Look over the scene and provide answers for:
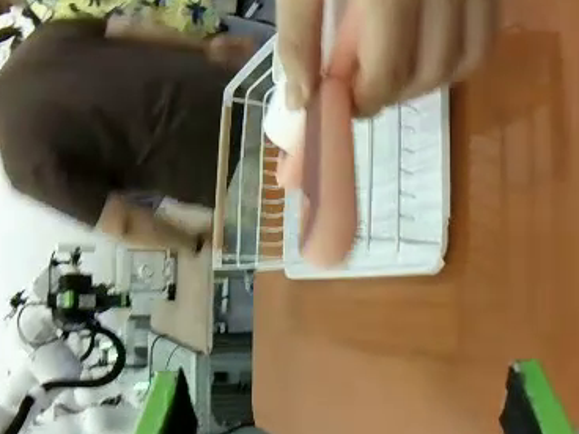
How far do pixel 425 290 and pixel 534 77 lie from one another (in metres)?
0.26

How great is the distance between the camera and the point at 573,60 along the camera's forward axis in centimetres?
44.8

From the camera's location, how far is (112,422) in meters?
1.89

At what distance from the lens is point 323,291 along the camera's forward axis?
0.85m

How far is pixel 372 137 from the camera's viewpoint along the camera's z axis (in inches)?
29.59

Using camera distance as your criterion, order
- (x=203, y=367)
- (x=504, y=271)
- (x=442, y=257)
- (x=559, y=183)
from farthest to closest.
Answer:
(x=203, y=367) → (x=442, y=257) → (x=504, y=271) → (x=559, y=183)

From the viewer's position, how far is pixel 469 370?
1.774 feet

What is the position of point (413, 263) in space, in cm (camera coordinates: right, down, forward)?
(14.1, 5.3, 63.8)

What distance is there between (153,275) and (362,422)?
183.1cm

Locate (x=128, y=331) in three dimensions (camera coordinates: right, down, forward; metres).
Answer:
(-1.115, 0.765, 3.733)

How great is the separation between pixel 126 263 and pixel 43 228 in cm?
302.7

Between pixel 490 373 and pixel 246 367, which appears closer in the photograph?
pixel 490 373

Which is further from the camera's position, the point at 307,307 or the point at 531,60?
the point at 307,307

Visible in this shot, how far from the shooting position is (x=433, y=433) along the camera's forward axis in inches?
22.72

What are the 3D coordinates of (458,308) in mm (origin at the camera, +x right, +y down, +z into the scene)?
(175, 96, 566)

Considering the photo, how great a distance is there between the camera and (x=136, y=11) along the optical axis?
165.9 centimetres

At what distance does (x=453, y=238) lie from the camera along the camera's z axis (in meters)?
0.58

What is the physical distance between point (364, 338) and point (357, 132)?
0.935 feet

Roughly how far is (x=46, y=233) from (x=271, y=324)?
4.54 m

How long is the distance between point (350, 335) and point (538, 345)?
0.33m

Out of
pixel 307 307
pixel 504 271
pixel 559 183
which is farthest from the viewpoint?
pixel 307 307

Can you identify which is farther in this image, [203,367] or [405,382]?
[203,367]

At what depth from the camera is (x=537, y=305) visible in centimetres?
46.7
